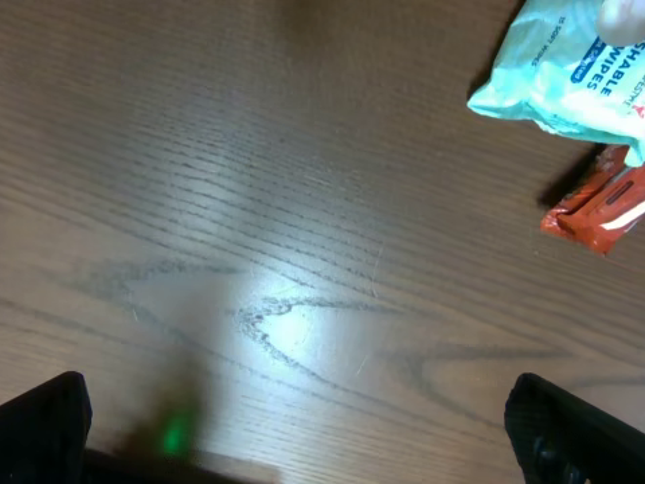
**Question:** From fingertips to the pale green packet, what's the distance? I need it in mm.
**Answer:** 185

